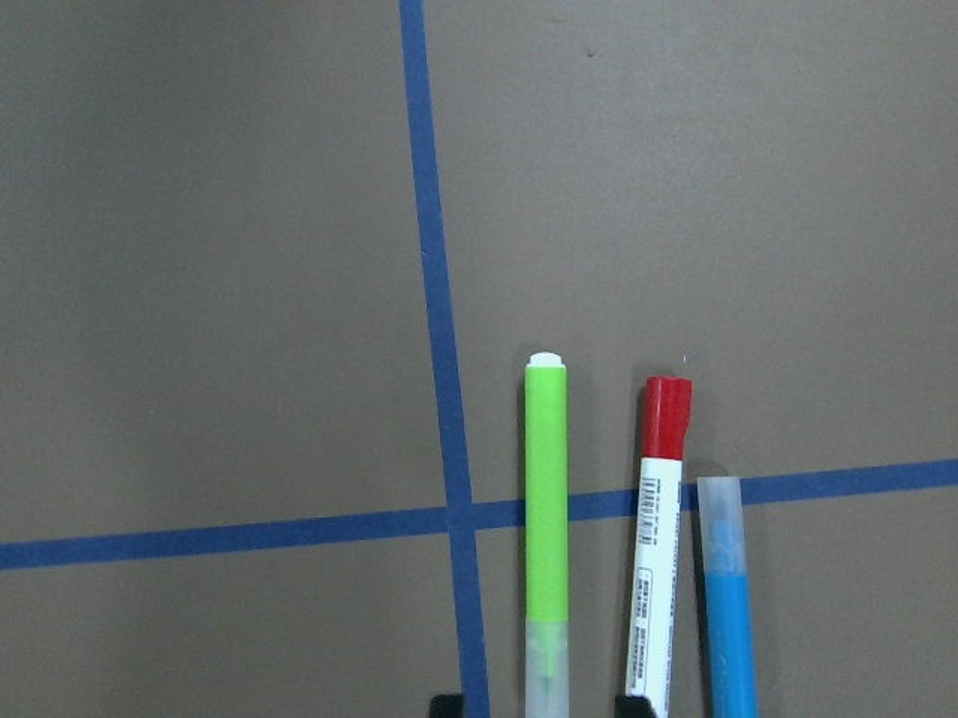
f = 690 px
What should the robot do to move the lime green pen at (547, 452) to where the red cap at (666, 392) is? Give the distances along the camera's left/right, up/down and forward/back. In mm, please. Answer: 45 right, 22 up, 3 forward
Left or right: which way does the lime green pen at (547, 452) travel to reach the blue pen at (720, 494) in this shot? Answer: right
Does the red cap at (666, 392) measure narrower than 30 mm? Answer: yes
